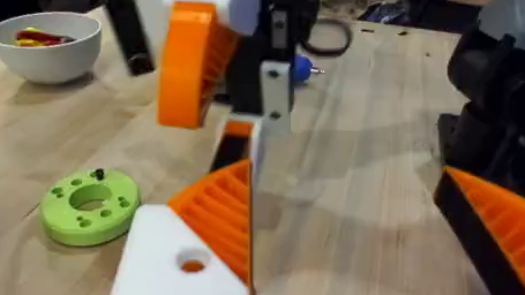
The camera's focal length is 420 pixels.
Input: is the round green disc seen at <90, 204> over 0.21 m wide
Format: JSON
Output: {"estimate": false}
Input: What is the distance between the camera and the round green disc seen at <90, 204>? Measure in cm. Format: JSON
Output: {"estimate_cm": 40.6}
